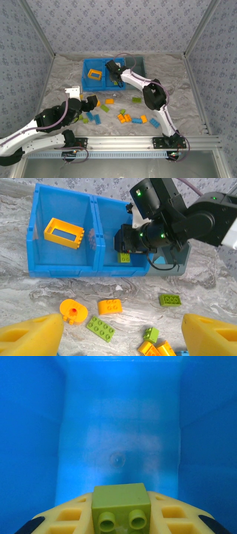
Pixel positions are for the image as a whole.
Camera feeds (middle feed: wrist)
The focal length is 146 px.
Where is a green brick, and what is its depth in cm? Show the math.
Location: (100, 328)
Endpoints: (89, 321), (112, 336)
Span in pixels = √((112 − 89)² + (336 − 321)²) = 27 px
Real span ≈ 6.4 cm
Depth = focal length × real span / span in pixels = 146 × 6.4 / 27 = 34.6 cm
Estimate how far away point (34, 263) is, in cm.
31.7
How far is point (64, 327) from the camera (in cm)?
32.2
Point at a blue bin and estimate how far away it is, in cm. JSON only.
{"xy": [92, 269], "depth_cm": 36.1}
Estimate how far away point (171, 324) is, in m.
0.419
